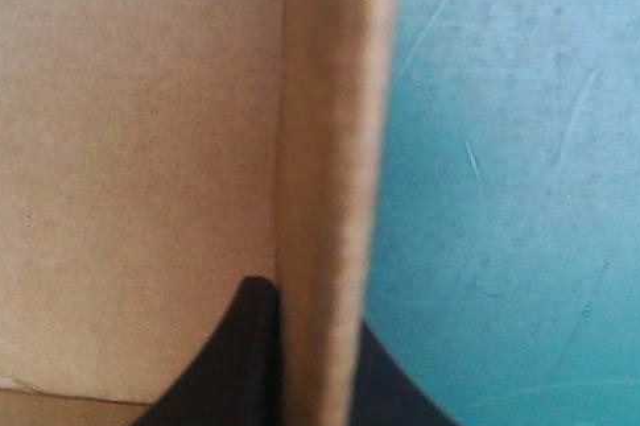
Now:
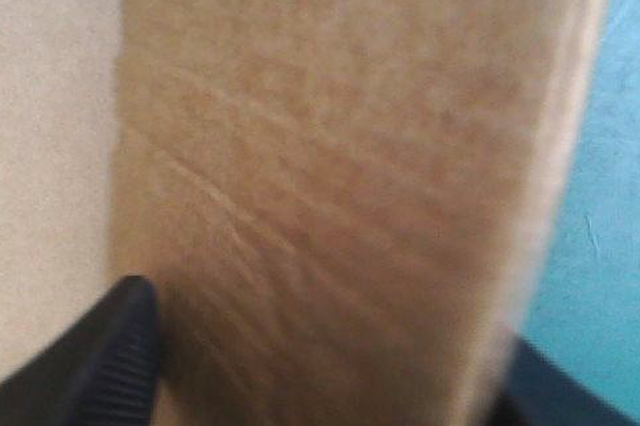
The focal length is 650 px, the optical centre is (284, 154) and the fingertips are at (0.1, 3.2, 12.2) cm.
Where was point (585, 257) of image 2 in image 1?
[467, 183]
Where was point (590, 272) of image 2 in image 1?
[472, 196]
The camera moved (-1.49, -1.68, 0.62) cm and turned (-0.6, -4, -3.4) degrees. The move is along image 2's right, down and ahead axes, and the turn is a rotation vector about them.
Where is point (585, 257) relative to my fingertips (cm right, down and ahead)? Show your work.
Match in image 1: (467, 183)
Lens distortion: small
With the camera's turn undone = (467, 183) rotated by (0.6, 4, 3.4) degrees = (515, 189)
Shift in x = 515 - 585 = -70 px
Pixels from centre = 515 - 284 = 231 px
Depth = (focal length * move right - pixels from centre * move ahead) / shift = (650 * (-1.49) - 231 * 0.62) / (-70) = (-968.5 - 143.22) / (-70) = -1111.72 / (-70) = 15.9 cm
Right of the camera = (x - centre x) * depth / focal length = (585 - 284) * 15.9 / 650 = 7.4 cm
Down from the camera = (y - centre y) * depth / focal length = (257 - 154) * 15.9 / 650 = 2.5 cm
From the fingertips = (right, down, depth) - fingertips = (7.4, 2.5, 15.9) - (0.1, 3.2, 12.2) = (7.3, -0.7, 3.7) cm
Would closing now pinch that exact spot? no
